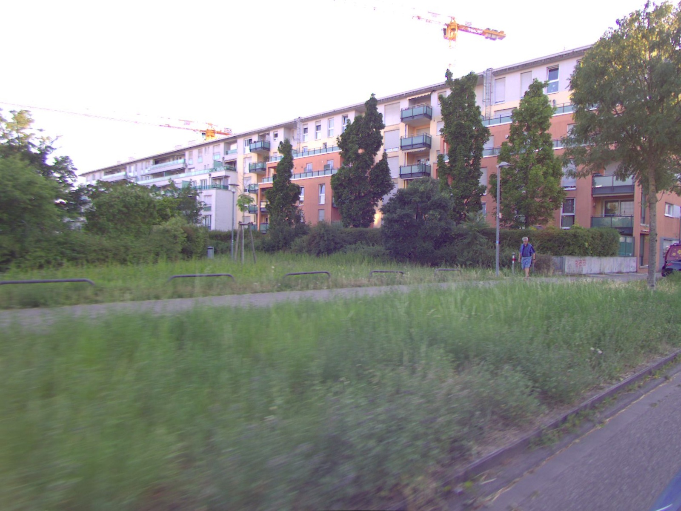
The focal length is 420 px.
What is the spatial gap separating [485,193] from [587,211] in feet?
25.6

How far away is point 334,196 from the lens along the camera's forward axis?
37775 millimetres

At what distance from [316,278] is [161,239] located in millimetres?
10314

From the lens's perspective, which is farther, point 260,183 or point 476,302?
point 260,183

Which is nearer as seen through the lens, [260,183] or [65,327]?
[65,327]

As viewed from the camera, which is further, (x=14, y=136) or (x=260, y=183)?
(x=14, y=136)

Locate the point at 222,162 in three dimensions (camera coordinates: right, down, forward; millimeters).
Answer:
(-18353, -14068, 67049)

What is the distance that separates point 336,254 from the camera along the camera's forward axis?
24717 millimetres

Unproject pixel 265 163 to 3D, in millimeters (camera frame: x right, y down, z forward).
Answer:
(-9725, -11606, 55825)

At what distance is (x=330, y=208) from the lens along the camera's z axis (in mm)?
46655

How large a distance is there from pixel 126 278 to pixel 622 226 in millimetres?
26406

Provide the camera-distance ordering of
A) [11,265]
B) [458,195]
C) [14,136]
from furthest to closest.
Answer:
1. [14,136]
2. [458,195]
3. [11,265]

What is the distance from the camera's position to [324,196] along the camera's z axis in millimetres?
47028

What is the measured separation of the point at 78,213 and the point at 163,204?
18.5m

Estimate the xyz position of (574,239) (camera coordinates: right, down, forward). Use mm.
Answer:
(12083, -818, 21182)

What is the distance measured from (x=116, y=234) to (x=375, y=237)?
17.1 meters

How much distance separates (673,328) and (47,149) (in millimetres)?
83120

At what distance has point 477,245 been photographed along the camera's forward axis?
70.4 ft

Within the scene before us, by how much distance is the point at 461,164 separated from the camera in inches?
1105

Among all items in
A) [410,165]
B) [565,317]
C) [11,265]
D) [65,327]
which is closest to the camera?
[65,327]

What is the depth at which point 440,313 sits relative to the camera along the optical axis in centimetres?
653

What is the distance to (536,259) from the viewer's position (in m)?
19.3

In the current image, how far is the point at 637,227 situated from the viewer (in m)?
27.5
